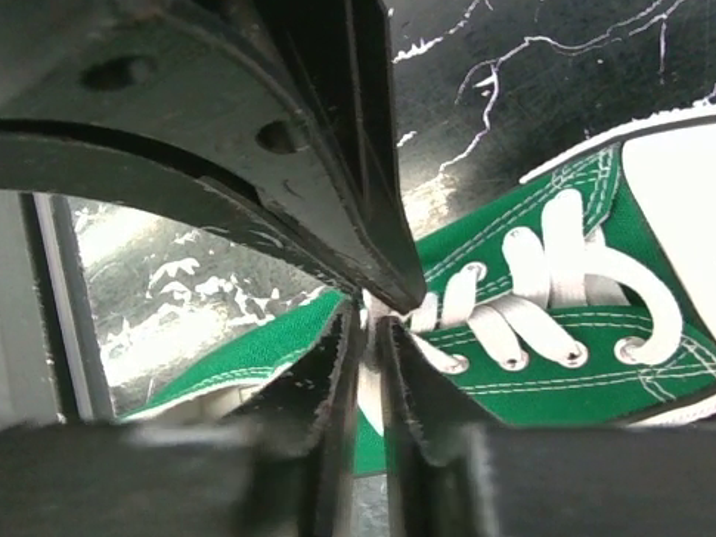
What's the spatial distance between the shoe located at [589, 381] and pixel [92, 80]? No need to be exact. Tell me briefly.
About 157 mm apart.
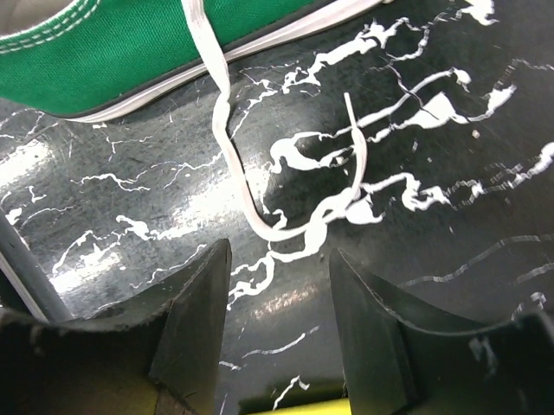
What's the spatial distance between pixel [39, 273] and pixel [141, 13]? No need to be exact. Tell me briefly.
About 184 mm apart.
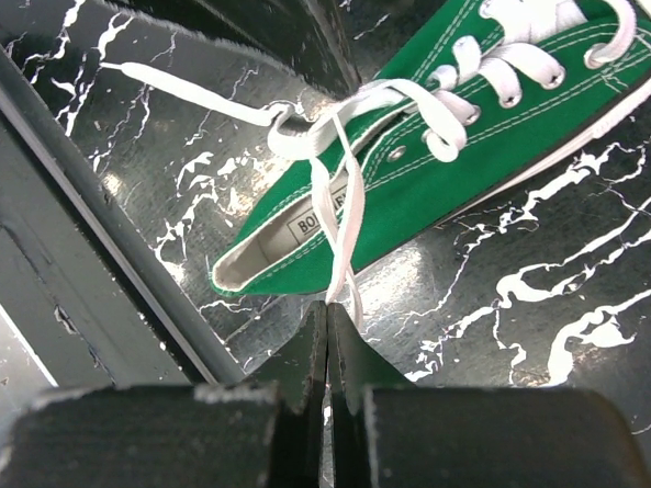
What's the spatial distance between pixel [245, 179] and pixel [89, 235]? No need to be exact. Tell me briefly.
About 146 mm apart.
